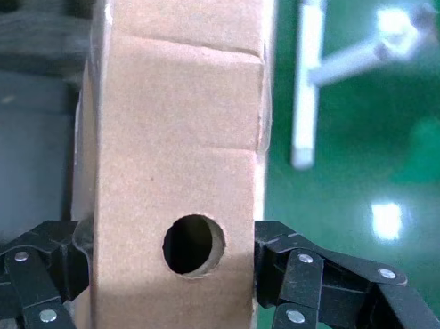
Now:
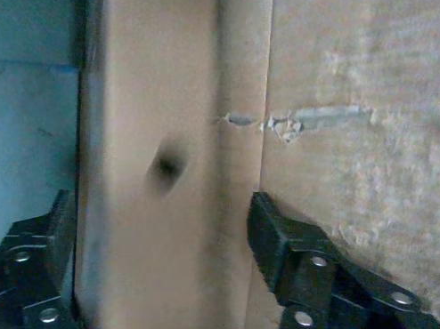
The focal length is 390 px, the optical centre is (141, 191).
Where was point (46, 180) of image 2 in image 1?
[50, 171]
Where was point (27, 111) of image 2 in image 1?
[42, 135]
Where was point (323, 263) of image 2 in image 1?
on the gripper
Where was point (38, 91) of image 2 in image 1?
[49, 125]
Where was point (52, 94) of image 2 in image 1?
[56, 127]
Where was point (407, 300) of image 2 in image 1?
on the gripper
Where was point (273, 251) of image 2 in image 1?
on the gripper
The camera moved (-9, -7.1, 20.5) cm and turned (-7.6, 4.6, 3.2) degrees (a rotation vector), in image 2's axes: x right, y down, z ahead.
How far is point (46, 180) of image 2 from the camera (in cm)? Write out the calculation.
Same point in image 1: (50, 171)
Lens distortion: small
Without the rotation = (50, 171) rotated by (7.6, -4.6, -3.2) degrees = (12, 124)
Disparity in y = 124 - 180 = -56 px
Pixels from centre = 124 - 191 = -67 px
Depth = (focal length · move down - pixels from centre · move ahead) / disparity = (390 · (-7.1) - (-67) · 20.5) / (-56) = (-2769 - (-1373.5)) / (-56) = -1395.5 / (-56) = 24.9 cm
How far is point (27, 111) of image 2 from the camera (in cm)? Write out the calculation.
Same point in image 1: (42, 135)
Lens distortion: small
Without the rotation = (42, 135) rotated by (7.6, -4.6, -3.2) degrees = (0, 86)
Disparity in x = 0 - 27 = -27 px
Pixels from centre = 0 - 141 = -141 px
Depth = (focal length · move right - pixels from centre · move ahead) / disparity = (390 · (-9) - (-141) · 20.5) / (-27) = (-3510 - (-2890.5)) / (-27) = -619.5 / (-27) = 22.9 cm
